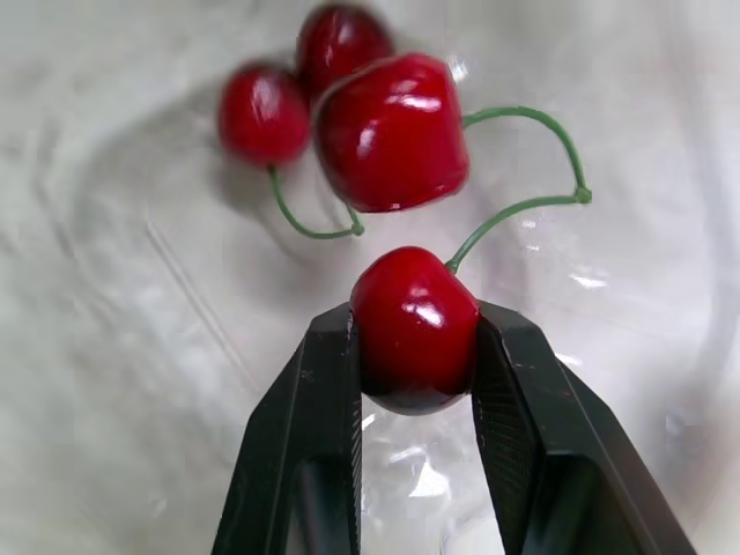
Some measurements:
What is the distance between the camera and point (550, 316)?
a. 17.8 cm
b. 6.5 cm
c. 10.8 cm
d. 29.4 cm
a. 17.8 cm
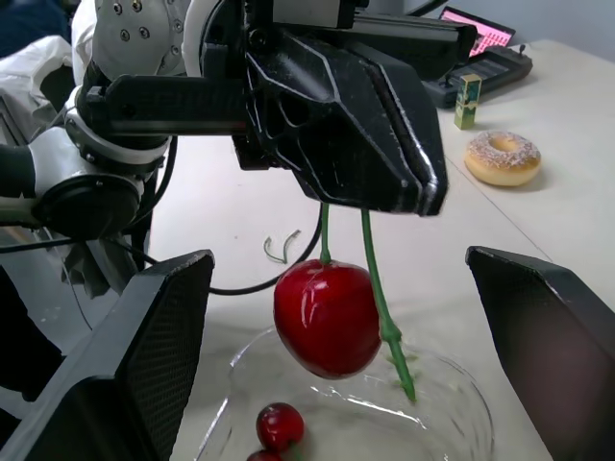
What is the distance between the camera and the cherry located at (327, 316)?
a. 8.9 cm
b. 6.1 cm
a. 8.9 cm
